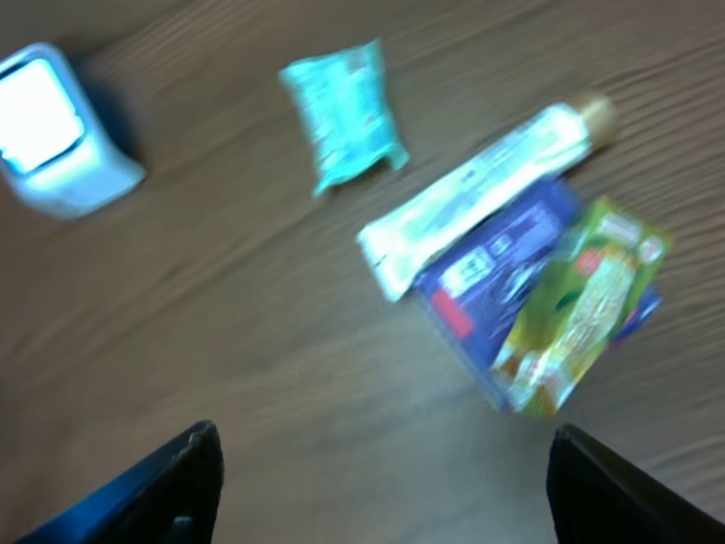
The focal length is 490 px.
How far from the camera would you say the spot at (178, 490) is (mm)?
Approximately 77 mm.

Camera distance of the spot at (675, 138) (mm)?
Approximately 374 mm.

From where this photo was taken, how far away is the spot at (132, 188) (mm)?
Approximately 503 mm.

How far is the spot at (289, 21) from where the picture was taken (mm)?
Approximately 472 mm.

